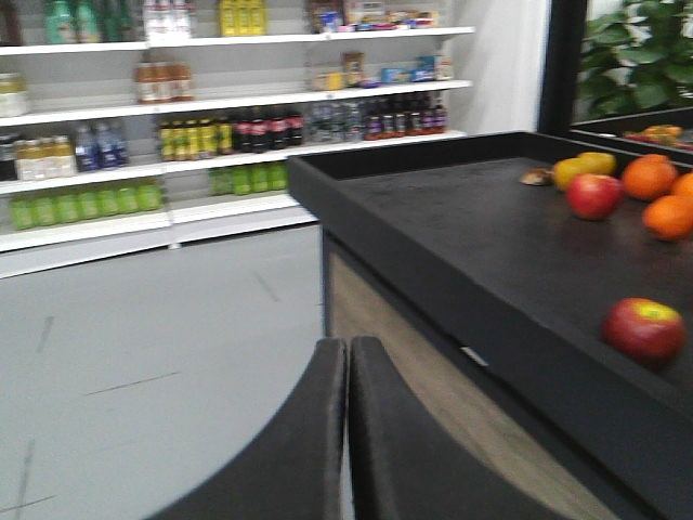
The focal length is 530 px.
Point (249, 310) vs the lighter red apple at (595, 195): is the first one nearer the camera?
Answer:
No.
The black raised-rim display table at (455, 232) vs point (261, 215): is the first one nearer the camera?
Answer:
Yes.
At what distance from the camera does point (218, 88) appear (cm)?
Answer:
Approximately 303.6 centimeters.
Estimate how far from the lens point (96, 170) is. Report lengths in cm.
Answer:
Approximately 271.3 centimeters.
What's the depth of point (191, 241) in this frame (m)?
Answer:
Approximately 2.926 meters.
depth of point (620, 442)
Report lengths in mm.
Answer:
Approximately 467 millimeters.
